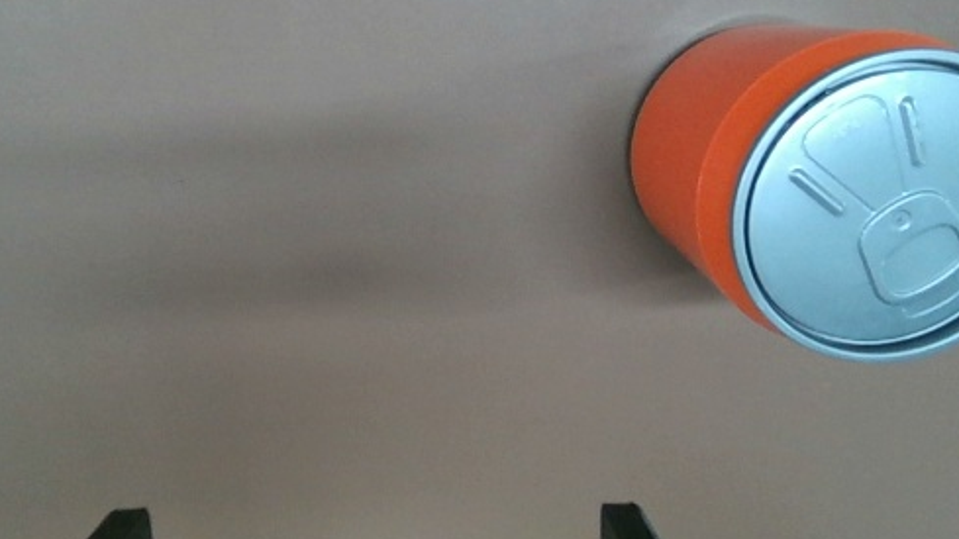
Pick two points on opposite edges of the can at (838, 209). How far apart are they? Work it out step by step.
True size ~ 17.1 cm
Endpoints: (830, 354), (850, 31)
Apparent size = sqrt((850 - 830)**2 + (354 - 31)**2) = 324 px
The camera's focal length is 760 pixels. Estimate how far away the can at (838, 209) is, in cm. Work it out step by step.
Distance = focal length * true size / apparent size = 760 * 17.1 / 324 = 40.1 cm
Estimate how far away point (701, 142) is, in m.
0.432
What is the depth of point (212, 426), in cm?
66.5
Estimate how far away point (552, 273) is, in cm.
61.3
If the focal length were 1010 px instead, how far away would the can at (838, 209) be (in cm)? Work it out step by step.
Distance = focal length * true size / apparent size = 1010 * 17.1 / 324 = 53.3 cm
